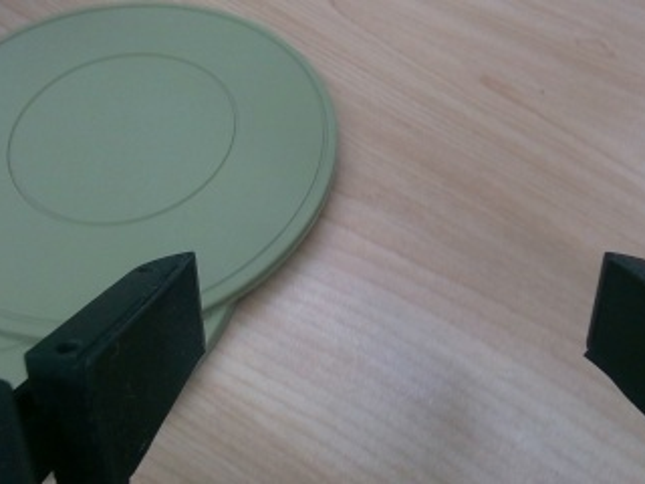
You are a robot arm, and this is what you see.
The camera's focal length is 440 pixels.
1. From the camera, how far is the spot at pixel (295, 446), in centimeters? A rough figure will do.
14 centimeters
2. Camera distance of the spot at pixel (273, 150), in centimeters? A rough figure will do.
17 centimeters
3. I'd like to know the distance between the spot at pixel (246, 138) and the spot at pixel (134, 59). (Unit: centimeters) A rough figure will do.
7 centimeters
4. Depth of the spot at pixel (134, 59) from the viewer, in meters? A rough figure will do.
0.19 meters
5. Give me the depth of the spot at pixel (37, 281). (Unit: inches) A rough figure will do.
6 inches
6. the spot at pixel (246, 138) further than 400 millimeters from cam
no
